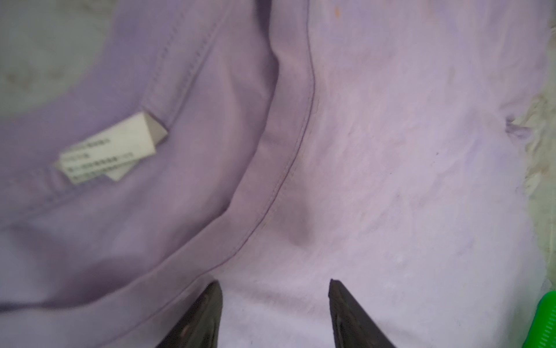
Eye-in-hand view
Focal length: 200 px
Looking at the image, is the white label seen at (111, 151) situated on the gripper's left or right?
Left.

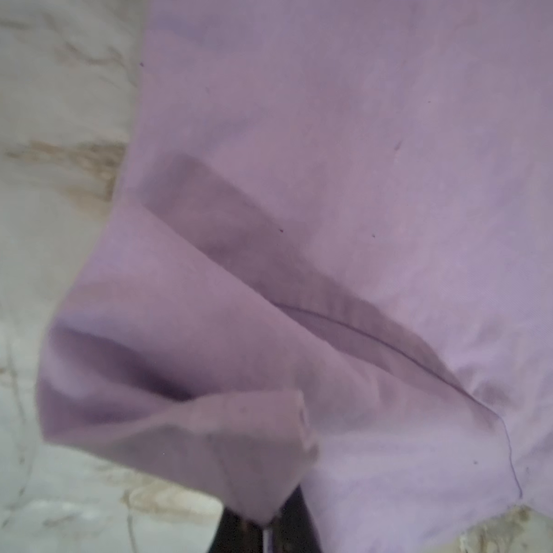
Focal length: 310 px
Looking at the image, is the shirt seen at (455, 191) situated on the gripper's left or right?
Right.

